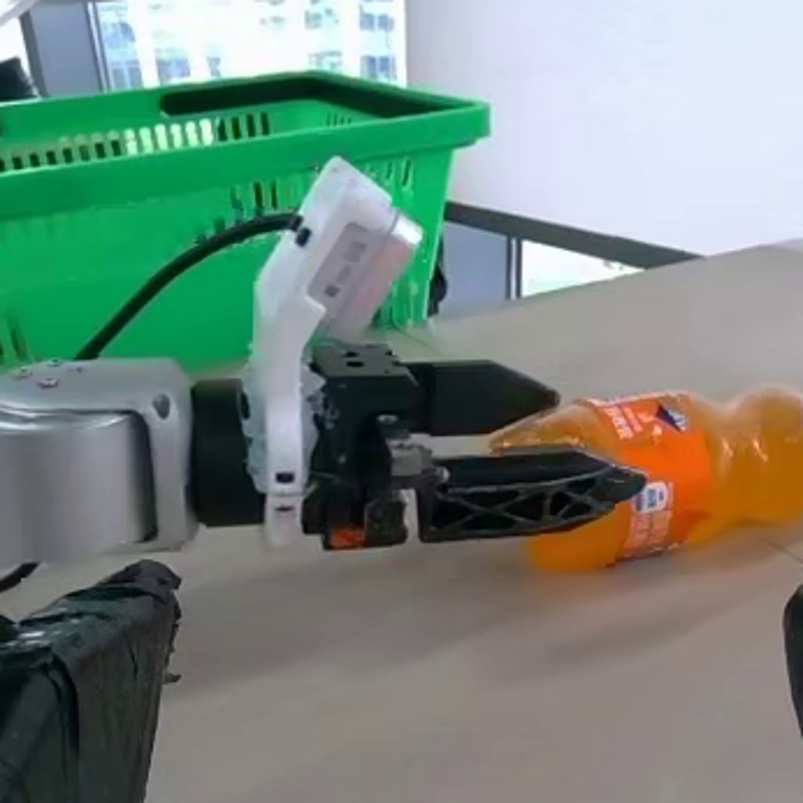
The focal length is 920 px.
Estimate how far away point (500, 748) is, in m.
0.274
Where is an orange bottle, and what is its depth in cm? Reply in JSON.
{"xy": [755, 460], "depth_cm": 34.4}
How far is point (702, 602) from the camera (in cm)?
32.9
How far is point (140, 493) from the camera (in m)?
0.268
